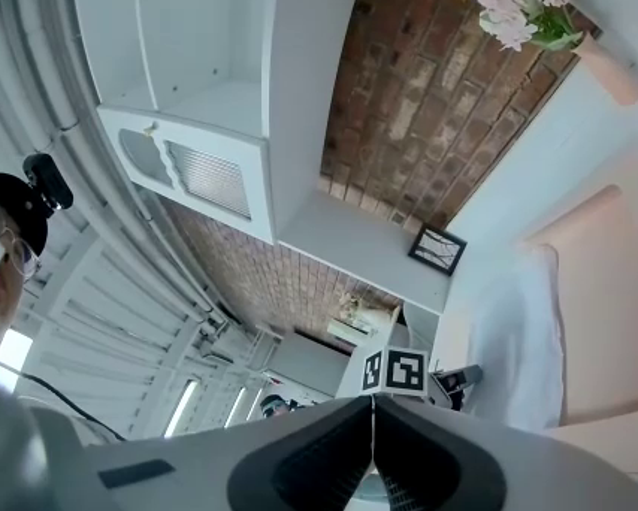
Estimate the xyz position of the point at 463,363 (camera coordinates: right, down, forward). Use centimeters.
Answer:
(27.4, 20.8, 34.4)

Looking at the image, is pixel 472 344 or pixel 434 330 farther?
pixel 434 330

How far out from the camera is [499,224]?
17.46 inches

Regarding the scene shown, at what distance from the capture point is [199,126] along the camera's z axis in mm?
423

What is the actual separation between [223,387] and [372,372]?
4.57m

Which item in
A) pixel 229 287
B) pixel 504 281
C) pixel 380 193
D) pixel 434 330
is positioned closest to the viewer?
pixel 504 281

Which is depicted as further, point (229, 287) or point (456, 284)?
point (229, 287)

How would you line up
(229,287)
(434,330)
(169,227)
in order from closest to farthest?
1. (434,330)
2. (169,227)
3. (229,287)

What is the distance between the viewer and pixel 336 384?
89.05 inches

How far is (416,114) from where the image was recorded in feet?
1.64

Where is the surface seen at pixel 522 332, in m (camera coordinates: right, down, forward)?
(0.294, 0.107, 0.233)

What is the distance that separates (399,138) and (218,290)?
9.440ft

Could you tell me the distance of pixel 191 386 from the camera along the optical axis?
10.464 feet

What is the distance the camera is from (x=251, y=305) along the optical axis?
105.71 inches

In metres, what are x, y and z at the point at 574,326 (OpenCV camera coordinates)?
(0.292, 0.074, 0.149)

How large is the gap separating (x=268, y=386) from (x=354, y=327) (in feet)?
10.09

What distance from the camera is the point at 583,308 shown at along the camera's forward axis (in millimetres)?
146

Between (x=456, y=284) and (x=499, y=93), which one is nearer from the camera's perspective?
(x=499, y=93)

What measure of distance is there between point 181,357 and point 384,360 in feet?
11.38

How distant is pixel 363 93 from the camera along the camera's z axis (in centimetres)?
52.7

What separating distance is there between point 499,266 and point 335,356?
7.886 feet

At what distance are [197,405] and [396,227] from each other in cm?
470.1

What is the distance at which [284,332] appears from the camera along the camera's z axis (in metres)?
3.04
